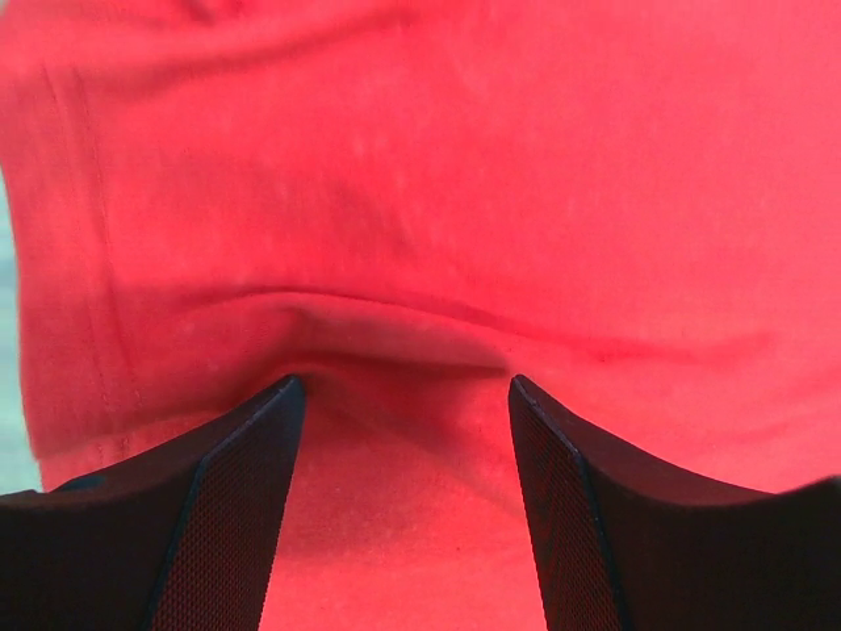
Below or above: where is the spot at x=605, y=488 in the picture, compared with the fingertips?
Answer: below
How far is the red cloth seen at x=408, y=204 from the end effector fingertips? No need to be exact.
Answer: 0.05 metres
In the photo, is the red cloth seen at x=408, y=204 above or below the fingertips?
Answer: above
